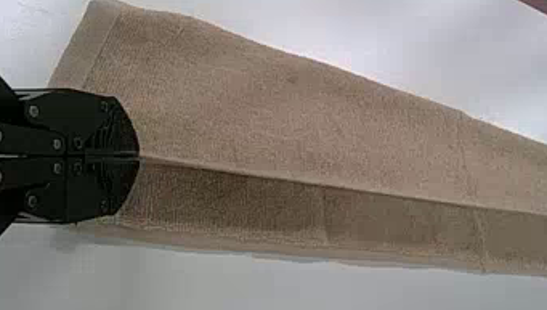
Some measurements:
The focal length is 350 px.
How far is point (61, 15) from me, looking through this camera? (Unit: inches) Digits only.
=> 9.5
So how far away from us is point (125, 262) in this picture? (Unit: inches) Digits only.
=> 7.8
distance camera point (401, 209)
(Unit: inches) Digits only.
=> 12.4
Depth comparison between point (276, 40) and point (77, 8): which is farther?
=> point (276, 40)
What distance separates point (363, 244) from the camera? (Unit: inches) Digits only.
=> 11.1
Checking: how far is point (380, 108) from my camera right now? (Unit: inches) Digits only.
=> 13.7
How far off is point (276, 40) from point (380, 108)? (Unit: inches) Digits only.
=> 4.8
